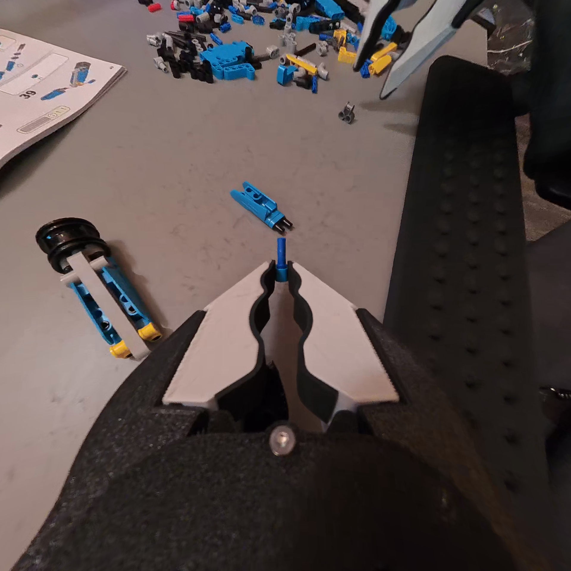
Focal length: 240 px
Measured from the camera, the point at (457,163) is 21.9 cm away.
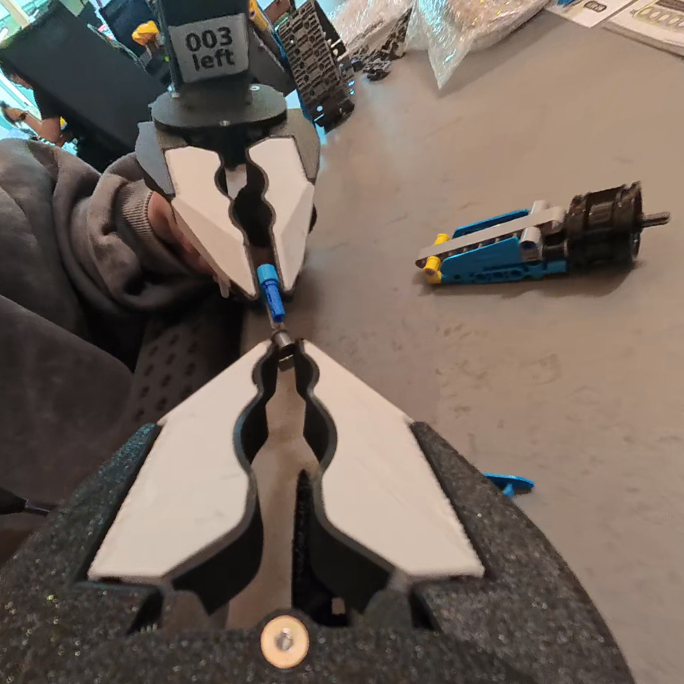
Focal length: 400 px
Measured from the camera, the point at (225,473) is 7.6 cm away.
